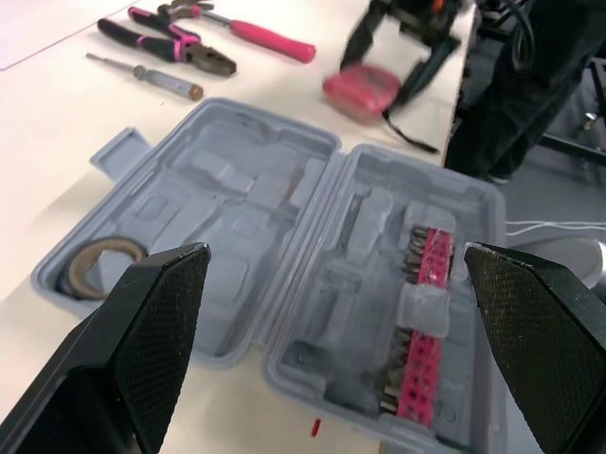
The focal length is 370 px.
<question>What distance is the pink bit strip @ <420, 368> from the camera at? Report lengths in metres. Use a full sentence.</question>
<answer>Relative to the camera, the pink bit strip @ <420, 368> sits at a depth of 0.184 metres.</answer>
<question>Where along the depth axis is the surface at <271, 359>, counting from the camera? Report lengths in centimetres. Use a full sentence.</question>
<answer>Looking through the camera, the surface at <271, 359> is about 17.5 centimetres away.</answer>
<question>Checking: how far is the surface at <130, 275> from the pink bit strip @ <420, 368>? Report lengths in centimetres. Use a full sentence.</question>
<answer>The actual distance between the surface at <130, 275> and the pink bit strip @ <420, 368> is close to 15.7 centimetres.</answer>
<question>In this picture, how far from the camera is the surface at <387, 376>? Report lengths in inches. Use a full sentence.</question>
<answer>The camera sees the surface at <387, 376> at a depth of 7.4 inches.</answer>
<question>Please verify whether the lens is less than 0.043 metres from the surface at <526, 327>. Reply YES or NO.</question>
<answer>NO.</answer>
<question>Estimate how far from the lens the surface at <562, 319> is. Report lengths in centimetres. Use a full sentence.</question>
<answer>The surface at <562, 319> has a depth from the camera of 6.4 centimetres.</answer>
